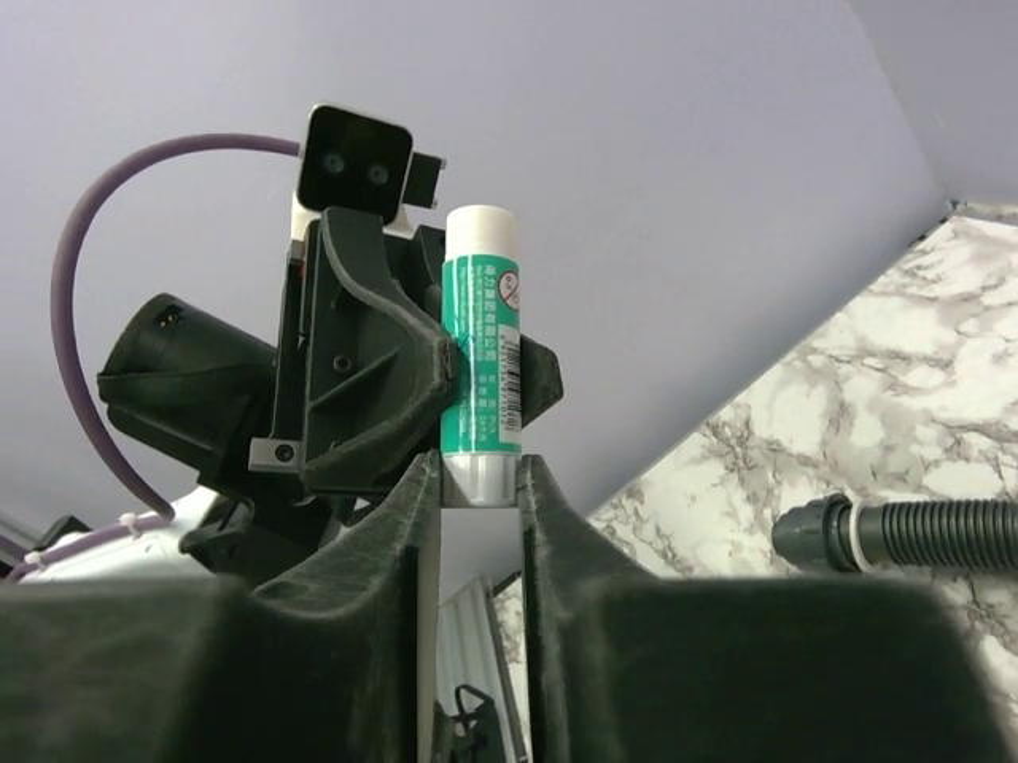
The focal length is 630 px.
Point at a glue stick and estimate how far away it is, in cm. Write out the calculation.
Location: (482, 425)
Edge pixels: (481, 205), (481, 506)
Size in pixels = 506 − 205 = 301 px
Physical size ≈ 7.2 cm
Distance from the camera = focal length × physical size / size in pixels = 630 × 7.2 / 301 = 15.1 cm
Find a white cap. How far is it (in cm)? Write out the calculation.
Location: (479, 229)
Edge pixels: (446, 231), (516, 233)
Size in pixels = √((516 − 446)² + (233 − 231)²) = 70 px
Physical size ≈ 1.7 cm
Distance from the camera = focal length × physical size / size in pixels = 630 × 1.7 / 70 = 15.3 cm
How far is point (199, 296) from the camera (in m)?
0.636
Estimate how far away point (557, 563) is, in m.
0.082
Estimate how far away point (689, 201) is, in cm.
68.7
